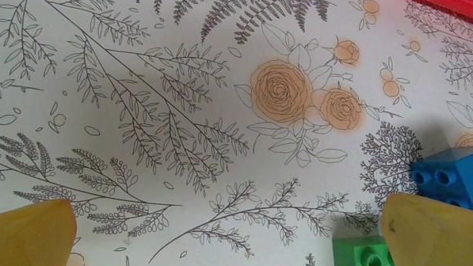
Question: If arms enter from the left and right edges of the photo and the nearer arm always does the grasp, should the right arm take the blue lego at pixel (x=442, y=176)?
(A) no
(B) yes
Answer: (B)

Question: Someone behind the camera has a finger on the blue lego at pixel (x=442, y=176). Should I tell them to slide it right or left to reach the green brick at pixel (x=363, y=259)?
(A) right
(B) left
Answer: (B)

Question: To approach the green brick at pixel (x=363, y=259), should a gripper at the image's centre head left or right in the picture?
(A) left
(B) right
Answer: (B)

